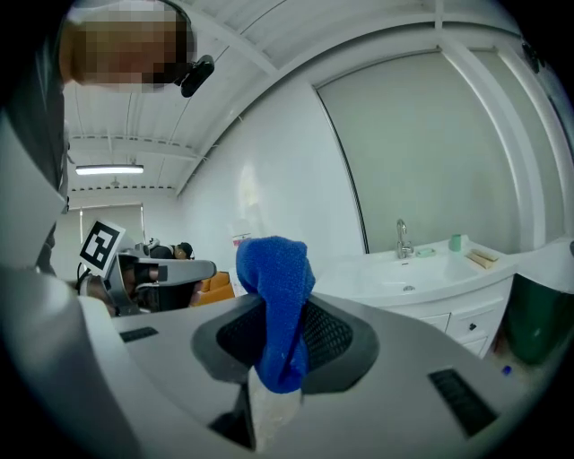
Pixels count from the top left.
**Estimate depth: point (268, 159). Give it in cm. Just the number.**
141.1

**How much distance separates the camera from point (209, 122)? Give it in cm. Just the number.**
169.2

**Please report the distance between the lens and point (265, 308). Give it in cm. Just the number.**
8.4

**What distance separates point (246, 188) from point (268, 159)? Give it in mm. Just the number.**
483

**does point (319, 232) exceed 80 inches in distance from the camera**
no

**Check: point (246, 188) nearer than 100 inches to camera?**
yes

